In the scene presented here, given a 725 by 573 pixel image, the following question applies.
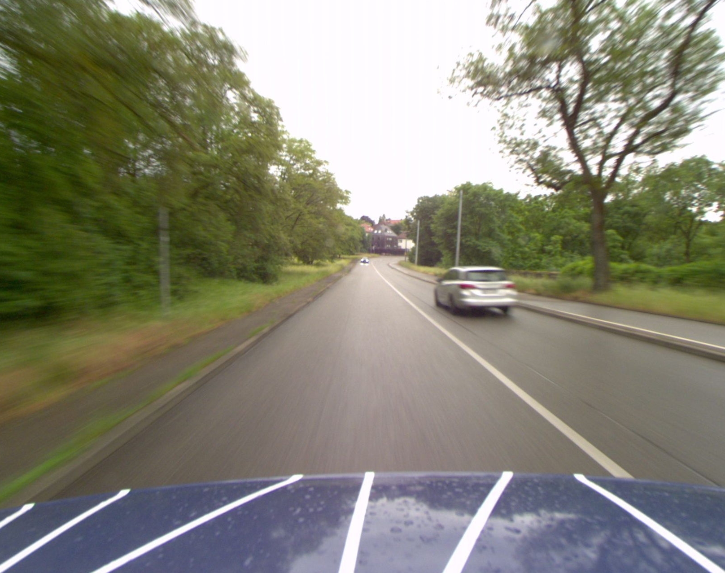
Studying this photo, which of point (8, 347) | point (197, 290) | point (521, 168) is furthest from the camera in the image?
point (521, 168)

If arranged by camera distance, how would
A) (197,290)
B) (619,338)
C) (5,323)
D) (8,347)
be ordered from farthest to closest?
(197,290) → (619,338) → (5,323) → (8,347)

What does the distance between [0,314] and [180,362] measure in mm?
2963

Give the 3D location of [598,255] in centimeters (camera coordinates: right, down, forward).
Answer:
(897, -117, 1527)

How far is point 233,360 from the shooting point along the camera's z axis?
688 cm

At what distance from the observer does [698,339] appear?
26.9 ft

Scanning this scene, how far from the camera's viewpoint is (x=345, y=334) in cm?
980

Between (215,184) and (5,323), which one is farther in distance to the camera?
(215,184)

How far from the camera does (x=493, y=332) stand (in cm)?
984

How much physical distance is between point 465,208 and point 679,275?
2680 centimetres

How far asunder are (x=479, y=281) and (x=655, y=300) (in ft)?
22.2

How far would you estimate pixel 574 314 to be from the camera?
40.3 feet

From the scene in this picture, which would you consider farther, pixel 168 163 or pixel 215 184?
pixel 215 184

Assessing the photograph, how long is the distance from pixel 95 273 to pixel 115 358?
8.07ft

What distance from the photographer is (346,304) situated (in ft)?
53.6

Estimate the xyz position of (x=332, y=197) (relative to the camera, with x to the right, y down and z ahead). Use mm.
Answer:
(-2499, -7563, 34290)

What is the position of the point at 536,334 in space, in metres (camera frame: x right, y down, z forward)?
(4.12, 1.13, 9.61)

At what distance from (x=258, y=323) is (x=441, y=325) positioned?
16.0ft

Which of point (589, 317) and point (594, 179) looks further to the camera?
point (594, 179)

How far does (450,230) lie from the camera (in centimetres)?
4107

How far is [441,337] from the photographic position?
9266mm

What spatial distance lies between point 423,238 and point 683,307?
6852 centimetres

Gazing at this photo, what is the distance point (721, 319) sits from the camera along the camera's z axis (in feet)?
31.4
